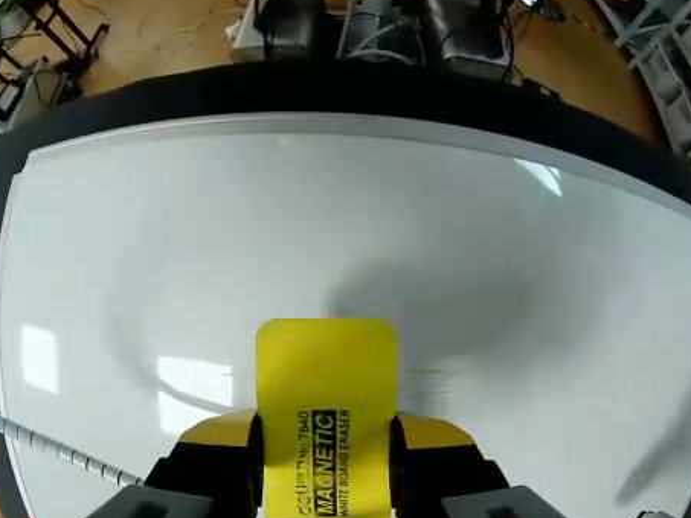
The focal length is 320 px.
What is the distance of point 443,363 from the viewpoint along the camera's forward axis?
16.8 cm

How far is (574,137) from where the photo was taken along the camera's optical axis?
194mm

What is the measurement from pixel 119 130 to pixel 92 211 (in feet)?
0.219

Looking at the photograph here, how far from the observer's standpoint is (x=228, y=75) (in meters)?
0.200

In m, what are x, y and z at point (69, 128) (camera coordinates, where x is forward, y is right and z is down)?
(0.192, -0.246, -0.124)

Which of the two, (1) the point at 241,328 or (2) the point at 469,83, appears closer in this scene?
(1) the point at 241,328

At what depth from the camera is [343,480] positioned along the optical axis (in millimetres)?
85

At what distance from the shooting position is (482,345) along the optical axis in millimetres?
170

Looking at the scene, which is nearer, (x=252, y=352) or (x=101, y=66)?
(x=252, y=352)

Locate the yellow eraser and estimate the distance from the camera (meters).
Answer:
(327, 378), 0.094 meters

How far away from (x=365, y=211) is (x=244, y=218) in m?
0.069

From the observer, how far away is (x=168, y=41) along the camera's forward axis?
1096 millimetres

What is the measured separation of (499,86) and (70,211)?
34.2 centimetres

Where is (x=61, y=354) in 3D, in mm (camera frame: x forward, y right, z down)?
(162, -210, 68)

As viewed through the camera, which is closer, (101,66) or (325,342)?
(325,342)

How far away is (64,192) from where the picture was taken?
181mm

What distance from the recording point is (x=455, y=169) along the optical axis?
18.5 cm

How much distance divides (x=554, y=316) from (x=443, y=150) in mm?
127
